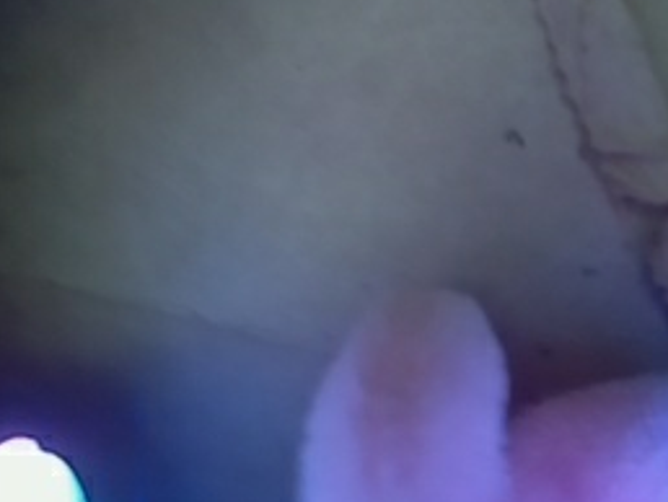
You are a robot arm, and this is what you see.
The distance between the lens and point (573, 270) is 8.2 cm.
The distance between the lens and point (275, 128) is 8.2 cm.
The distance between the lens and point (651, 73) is 7.5 cm.
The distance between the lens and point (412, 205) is 8.3 cm.
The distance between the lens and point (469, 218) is 8.3 cm.
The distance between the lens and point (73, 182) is 8.4 cm.
